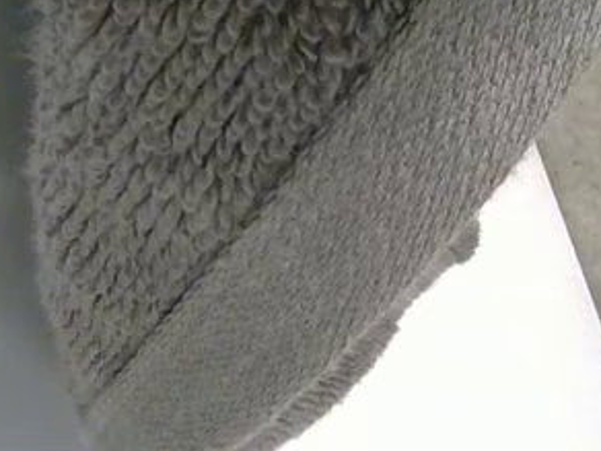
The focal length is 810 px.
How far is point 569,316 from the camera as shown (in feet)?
1.971

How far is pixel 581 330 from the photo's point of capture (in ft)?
1.999

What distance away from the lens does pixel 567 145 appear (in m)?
0.661

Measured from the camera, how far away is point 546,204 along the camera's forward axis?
644mm

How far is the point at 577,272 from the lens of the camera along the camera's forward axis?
64.5 centimetres

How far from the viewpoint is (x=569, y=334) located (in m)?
0.590

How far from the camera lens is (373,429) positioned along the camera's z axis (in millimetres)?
388

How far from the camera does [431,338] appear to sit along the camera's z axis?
1.456ft

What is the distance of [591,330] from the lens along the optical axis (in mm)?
624
